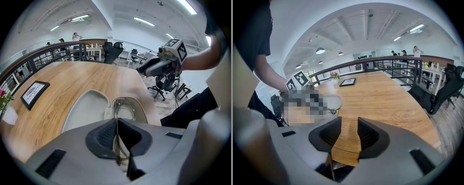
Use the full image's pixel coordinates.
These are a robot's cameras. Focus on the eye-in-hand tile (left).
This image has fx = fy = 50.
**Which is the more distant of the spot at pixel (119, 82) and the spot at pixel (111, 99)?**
spot at pixel (119, 82)

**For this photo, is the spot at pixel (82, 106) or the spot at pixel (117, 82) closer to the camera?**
spot at pixel (82, 106)

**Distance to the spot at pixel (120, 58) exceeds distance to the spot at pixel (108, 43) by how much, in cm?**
251.4

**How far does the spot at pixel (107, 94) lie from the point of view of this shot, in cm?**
19.2

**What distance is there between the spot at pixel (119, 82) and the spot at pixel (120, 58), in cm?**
471.5

